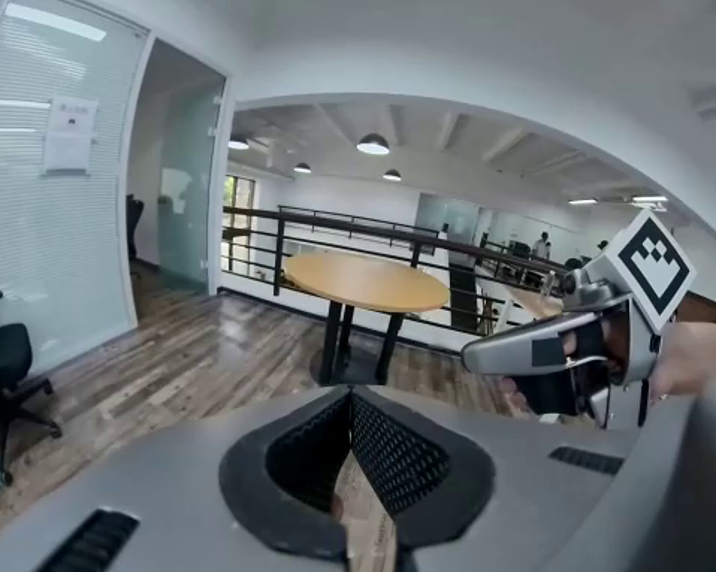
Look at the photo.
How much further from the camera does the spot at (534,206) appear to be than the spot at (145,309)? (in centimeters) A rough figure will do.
approximately 444 centimetres
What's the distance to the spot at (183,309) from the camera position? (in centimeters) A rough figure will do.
approximately 181 centimetres
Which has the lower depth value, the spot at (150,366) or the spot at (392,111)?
the spot at (150,366)
